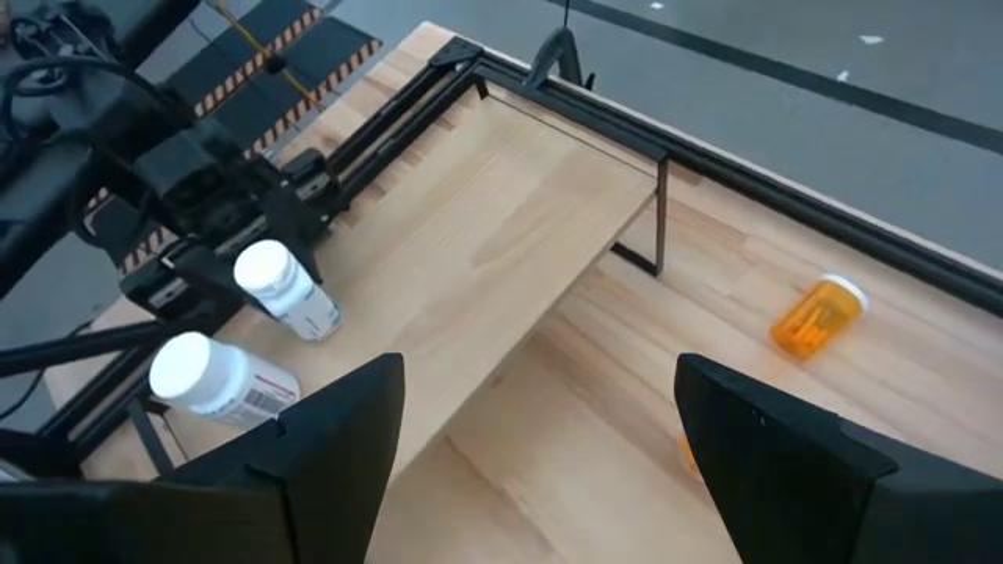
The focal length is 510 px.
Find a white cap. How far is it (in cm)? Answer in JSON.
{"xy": [190, 368], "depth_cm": 31.0}
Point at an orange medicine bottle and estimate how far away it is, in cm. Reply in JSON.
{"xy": [831, 306], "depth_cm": 42.9}
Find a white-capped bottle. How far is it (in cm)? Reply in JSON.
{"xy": [273, 279], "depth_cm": 34.6}
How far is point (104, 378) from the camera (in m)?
0.63
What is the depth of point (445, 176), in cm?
45.8
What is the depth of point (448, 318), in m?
0.39
